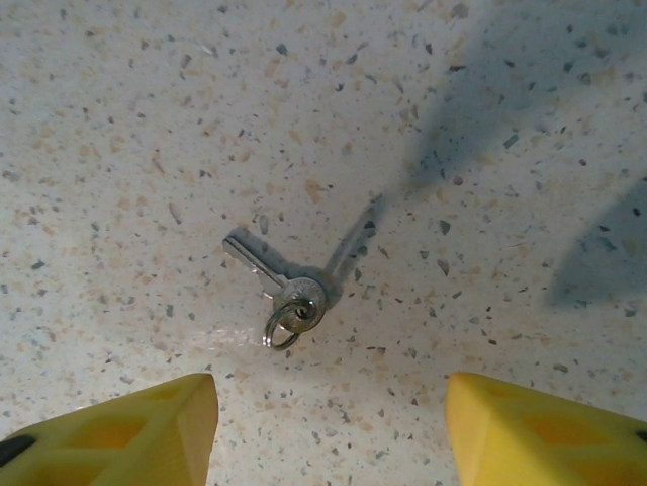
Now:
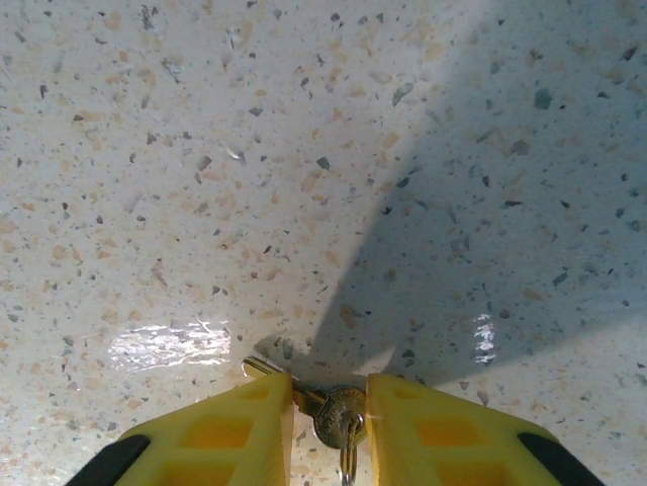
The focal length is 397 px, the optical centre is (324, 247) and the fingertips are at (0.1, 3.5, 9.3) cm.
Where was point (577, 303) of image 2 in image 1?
[531, 165]
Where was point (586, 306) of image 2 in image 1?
[541, 168]
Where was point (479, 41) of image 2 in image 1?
out of view
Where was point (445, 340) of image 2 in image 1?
[403, 210]
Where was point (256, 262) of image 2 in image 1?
[232, 146]
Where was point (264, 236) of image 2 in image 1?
[237, 121]
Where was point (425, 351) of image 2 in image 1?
[384, 222]
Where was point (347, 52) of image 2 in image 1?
out of view
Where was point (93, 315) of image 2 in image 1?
[111, 203]
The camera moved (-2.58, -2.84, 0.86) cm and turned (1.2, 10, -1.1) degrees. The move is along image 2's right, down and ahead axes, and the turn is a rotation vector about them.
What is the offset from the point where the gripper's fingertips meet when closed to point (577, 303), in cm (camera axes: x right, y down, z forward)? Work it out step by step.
Match in image 1: (531, 165)
Lens distortion: small
Corrected for the turn = (531, 165) rotated by (-1.2, -10, 1.1) degrees = (450, 182)
Disparity in x = 450 - 577 = -127 px
Pixels from centre = 450 - 324 = 126 px
Depth = (focal length × move right - pixels from centre × move ahead) / disparity = (397 × (-2.58) - 126 × 0.86) / (-127) = (-1024.26 - 108.36) / (-127) = -1132.62 / (-127) = 8.9 cm
Right of the camera = (x - centre x) × depth / focal length = (577 - 324) × 8.9 / 397 = 5.7 cm
Down from the camera = (y - centre y) × depth / focal length = (303 - 247) × 8.9 / 397 = 1.3 cm
From the fingertips = (right, down, depth) - fingertips = (5.7, 1.3, 8.9) - (0.1, 3.5, 9.3) = (5.6, -2.2, -0.4) cm
Between the fingers? no
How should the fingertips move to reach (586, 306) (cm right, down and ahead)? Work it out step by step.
Match in image 1: (541, 168)
Lens distortion: small
Corrected for the turn = (541, 168) rotated by (-1.2, -10, 1.1) degrees = (459, 185)
Disparity in x = 459 - 586 = -127 px
Pixels from centre = 459 - 324 = 135 px
Depth = (focal length × move right - pixels from centre × move ahead) / disparity = (397 × (-2.58) - 135 × 0.86) / (-127) = (-1024.26 - 116.1) / (-127) = -1140.36 / (-127) = 9.0 cm
Right of the camera = (x - centre x) × depth / focal length = (586 - 324) × 9.0 / 397 = 5.9 cm
Down from the camera = (y - centre y) × depth / focal length = (306 - 247) × 9.0 / 397 = 1.3 cm
From the fingertips = (right, down, depth) - fingertips = (5.9, 1.3, 9.0) - (0.1, 3.5, 9.3) = (5.8, -2.2, -0.3) cm
Between the fingers? no
